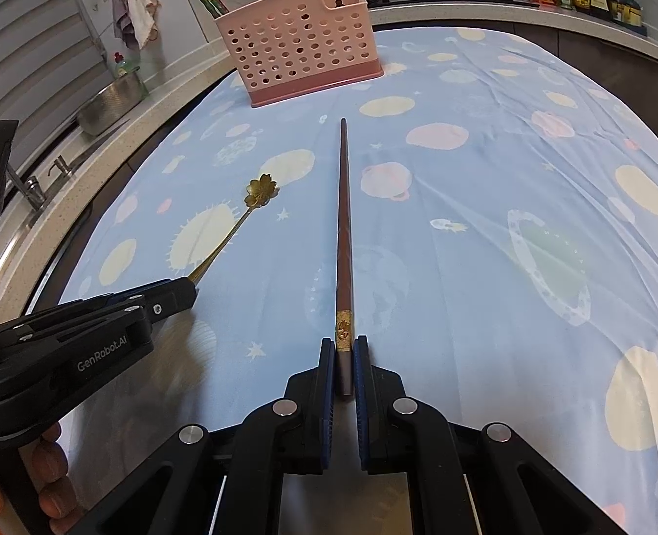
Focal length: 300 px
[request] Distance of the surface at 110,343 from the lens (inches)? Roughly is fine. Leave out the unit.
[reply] 3
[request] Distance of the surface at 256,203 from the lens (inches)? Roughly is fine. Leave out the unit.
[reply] 8
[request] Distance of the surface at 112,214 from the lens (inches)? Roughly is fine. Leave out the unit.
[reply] 12
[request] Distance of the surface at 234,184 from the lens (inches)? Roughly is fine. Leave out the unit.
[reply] 10
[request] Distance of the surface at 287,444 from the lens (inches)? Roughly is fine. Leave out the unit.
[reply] 3
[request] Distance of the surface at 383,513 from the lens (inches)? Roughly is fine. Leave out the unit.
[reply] 3
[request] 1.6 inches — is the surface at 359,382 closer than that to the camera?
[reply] no
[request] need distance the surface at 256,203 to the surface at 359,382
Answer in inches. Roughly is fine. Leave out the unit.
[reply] 6
